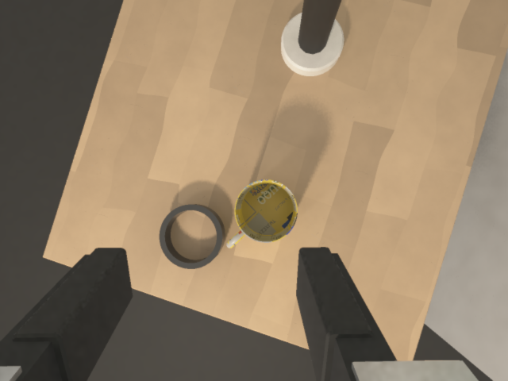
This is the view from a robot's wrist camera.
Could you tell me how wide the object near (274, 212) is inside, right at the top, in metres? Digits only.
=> 0.077
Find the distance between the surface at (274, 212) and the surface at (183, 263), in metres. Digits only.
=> 0.150
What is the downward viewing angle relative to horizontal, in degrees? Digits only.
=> 86
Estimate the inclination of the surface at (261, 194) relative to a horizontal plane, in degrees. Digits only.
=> 0
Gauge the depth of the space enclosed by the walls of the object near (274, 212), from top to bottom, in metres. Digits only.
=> 0.070
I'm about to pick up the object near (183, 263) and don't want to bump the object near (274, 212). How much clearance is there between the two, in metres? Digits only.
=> 0.012
